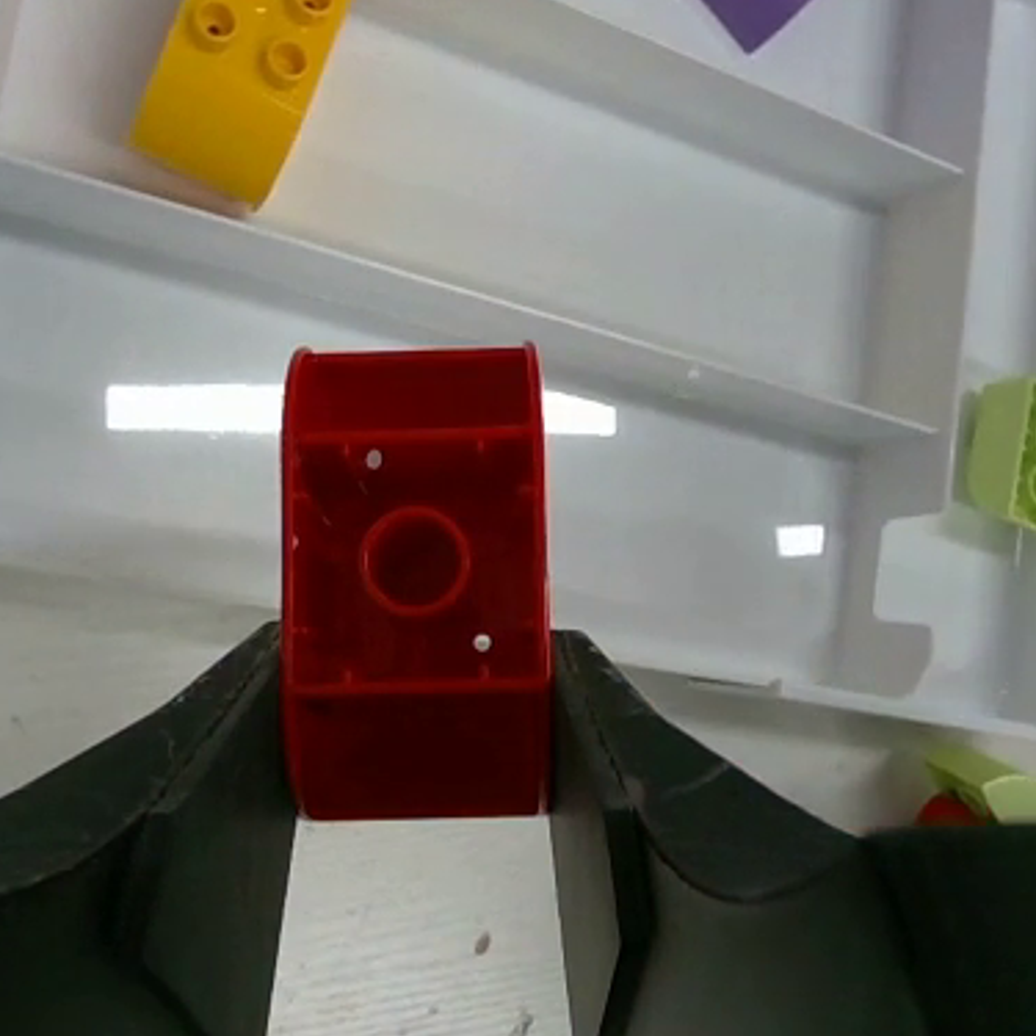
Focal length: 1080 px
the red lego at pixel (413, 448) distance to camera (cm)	13.3
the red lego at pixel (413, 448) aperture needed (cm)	3.2
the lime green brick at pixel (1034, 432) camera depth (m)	0.346
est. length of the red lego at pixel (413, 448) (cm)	5.9
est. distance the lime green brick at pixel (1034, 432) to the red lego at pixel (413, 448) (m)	0.284
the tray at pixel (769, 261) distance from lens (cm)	32.9
